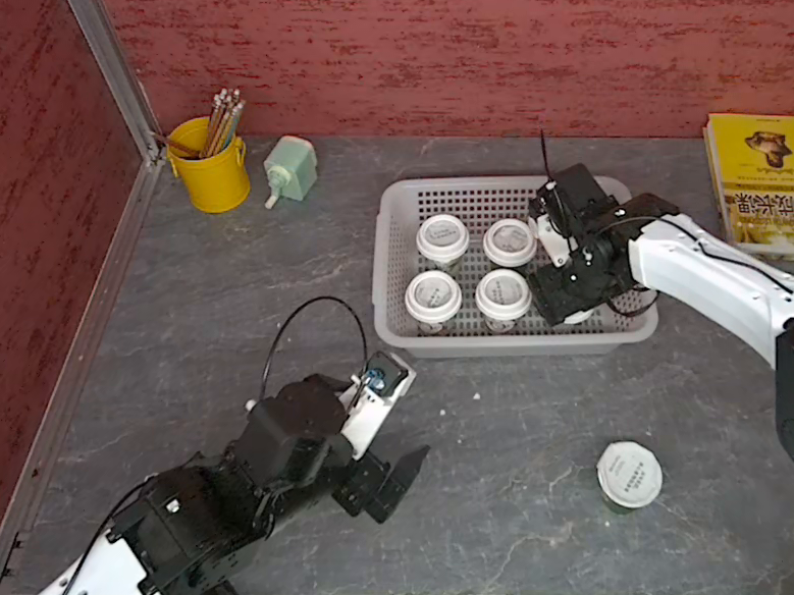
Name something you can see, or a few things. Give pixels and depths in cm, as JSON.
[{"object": "pencils bunch", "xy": [225, 111], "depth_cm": 104.2}, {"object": "yellow book", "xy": [774, 180], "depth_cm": 113.4}, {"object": "yellow pencil cup", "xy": [217, 182], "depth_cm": 110.5}]
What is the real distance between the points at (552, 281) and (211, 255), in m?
0.527
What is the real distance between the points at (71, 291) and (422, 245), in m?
0.504
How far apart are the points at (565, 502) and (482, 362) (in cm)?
20.4
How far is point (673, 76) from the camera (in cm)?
117.0
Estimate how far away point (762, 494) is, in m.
0.878
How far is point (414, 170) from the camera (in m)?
1.194
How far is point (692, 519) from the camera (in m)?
0.853
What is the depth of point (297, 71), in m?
1.160
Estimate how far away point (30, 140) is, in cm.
93.7
